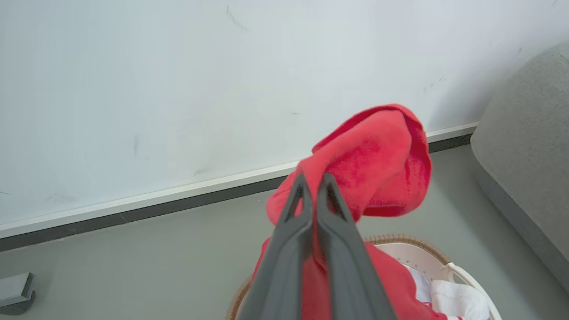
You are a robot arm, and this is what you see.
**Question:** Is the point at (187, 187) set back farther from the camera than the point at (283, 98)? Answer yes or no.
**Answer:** Yes.

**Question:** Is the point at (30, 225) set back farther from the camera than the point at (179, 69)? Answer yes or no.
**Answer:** Yes.

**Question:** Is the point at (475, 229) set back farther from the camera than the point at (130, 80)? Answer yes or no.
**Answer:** Yes.

